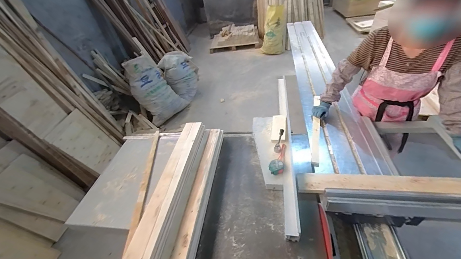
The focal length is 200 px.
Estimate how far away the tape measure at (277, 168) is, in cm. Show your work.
Edges: (276, 159), (276, 175)
True size ~ 7.2 cm
Size in the image = 175 - 159 = 16 px
Depth = focal length * true size / size in the image = 200 * 7.2 / 16 = 90.0 cm
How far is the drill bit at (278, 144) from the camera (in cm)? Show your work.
Edges: (281, 128), (277, 153)
True size ~ 12.1 cm
Size in the image = sqrt((281 - 277)**2 + (153 - 128)**2) = 25 px
Depth = focal length * true size / size in the image = 200 * 12.1 / 25 = 96.8 cm
